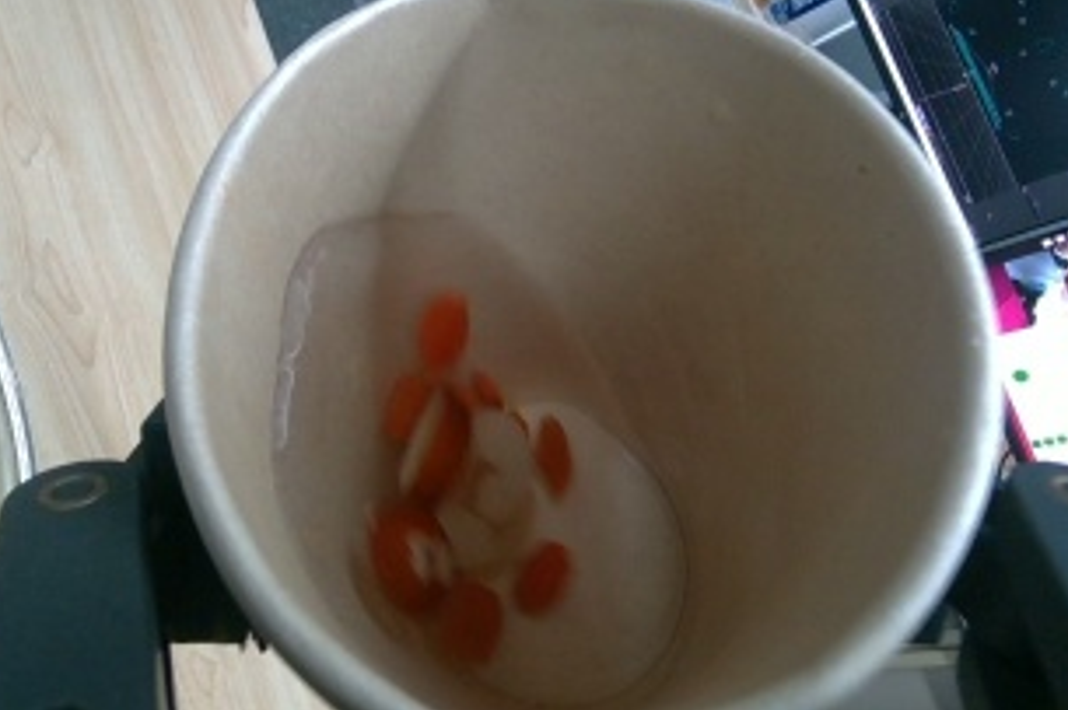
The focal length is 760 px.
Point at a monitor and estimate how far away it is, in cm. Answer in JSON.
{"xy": [1020, 50], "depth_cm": 144.9}
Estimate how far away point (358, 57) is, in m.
0.089
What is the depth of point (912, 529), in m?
0.067
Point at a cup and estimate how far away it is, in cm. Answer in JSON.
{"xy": [702, 222], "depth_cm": 11.3}
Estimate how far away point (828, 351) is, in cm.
9.2
